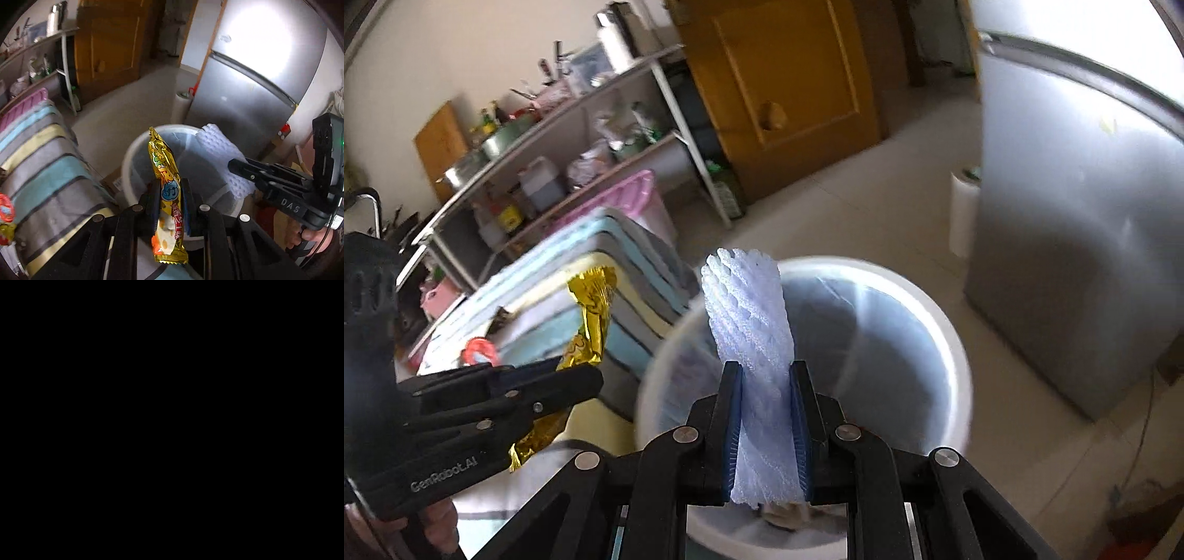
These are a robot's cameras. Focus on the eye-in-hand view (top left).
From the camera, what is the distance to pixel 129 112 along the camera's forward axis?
1045mm

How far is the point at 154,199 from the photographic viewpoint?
8.9 centimetres

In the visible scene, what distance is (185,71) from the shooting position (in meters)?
2.096

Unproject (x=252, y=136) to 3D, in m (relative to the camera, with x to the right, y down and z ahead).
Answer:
(0.419, -0.060, 0.584)

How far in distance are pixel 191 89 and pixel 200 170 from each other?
2.923 feet

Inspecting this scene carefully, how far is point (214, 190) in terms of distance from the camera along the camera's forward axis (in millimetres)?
312

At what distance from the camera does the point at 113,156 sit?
764 mm

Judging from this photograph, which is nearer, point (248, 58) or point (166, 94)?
point (248, 58)

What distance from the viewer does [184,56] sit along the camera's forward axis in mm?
1978

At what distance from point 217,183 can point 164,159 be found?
23.8 cm

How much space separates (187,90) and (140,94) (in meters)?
0.615

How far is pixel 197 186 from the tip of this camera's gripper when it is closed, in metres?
0.260

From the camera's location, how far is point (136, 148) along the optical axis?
243 mm

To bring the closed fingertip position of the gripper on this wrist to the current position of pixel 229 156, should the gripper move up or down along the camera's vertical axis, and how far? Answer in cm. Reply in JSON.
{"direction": "up", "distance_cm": 2.4}

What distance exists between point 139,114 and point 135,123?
118 mm

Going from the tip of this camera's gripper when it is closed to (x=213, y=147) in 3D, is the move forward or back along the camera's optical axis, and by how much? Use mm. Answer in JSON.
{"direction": "forward", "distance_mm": 30}

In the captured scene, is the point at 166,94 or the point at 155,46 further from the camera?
the point at 155,46

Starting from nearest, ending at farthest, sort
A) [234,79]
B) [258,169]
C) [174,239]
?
1. [174,239]
2. [258,169]
3. [234,79]

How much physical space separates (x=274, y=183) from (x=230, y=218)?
0.066m

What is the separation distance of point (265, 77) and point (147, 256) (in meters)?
0.659

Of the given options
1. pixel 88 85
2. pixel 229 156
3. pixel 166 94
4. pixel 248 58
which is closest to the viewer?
pixel 229 156

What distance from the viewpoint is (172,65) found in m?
2.264

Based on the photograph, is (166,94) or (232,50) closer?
(232,50)

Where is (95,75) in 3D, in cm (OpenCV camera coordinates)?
(-66.6, -64.3, 91.8)

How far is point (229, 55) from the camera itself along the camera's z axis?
16.88 inches

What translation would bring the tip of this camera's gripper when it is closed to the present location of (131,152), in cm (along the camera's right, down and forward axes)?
(-7.0, -2.8, 10.5)

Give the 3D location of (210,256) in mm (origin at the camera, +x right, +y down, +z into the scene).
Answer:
(18, 47, 41)
